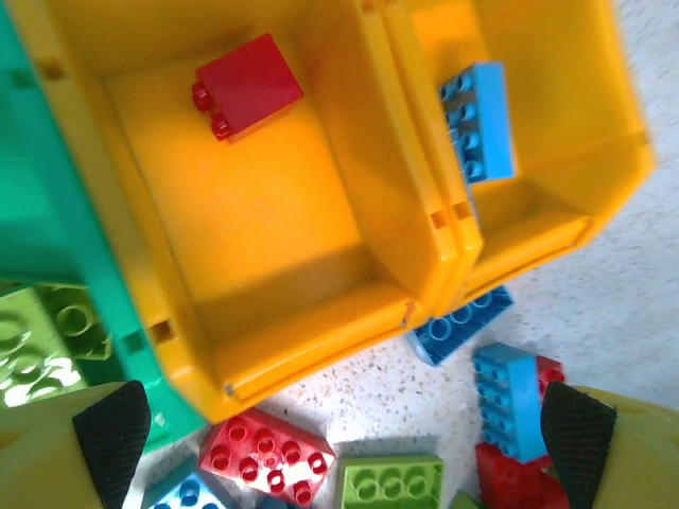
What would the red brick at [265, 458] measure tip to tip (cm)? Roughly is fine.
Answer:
7 cm
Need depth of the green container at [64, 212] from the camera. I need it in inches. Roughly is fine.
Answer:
5 in
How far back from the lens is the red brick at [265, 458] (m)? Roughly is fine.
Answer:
0.21 m
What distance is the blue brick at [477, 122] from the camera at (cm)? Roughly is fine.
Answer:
22 cm
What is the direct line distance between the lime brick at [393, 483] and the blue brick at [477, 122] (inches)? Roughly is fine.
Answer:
8 in
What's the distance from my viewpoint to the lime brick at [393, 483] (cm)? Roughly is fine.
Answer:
24 cm
